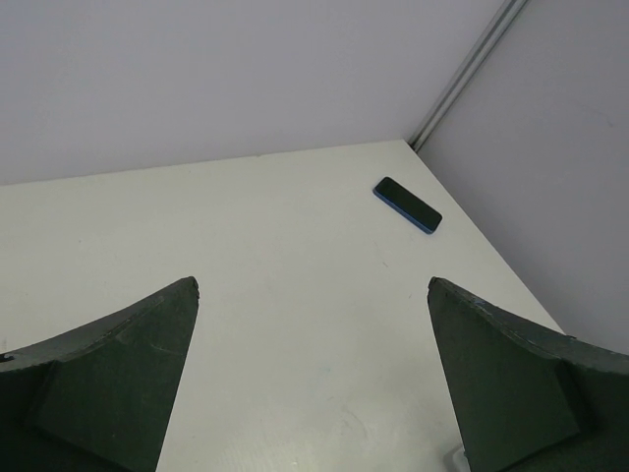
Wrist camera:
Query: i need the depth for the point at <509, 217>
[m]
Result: 0.825
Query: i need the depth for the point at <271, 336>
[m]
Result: 0.518
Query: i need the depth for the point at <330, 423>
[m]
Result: 0.478
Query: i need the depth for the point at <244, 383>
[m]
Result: 0.469
